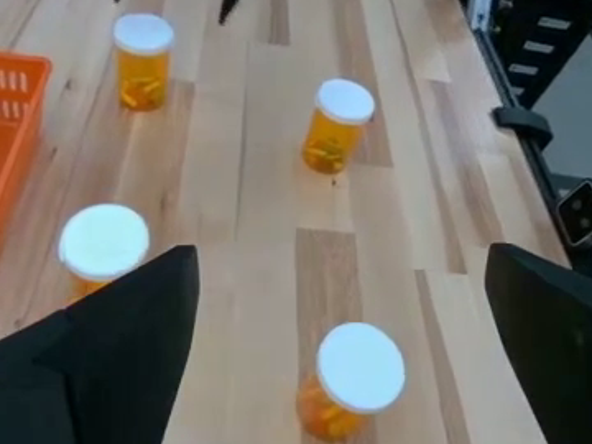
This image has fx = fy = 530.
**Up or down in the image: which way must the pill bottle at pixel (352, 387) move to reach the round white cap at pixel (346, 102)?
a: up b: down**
a: up

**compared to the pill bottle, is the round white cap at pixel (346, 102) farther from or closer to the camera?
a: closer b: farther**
b: farther

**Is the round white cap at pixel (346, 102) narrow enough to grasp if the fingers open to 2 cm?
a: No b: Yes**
a: No

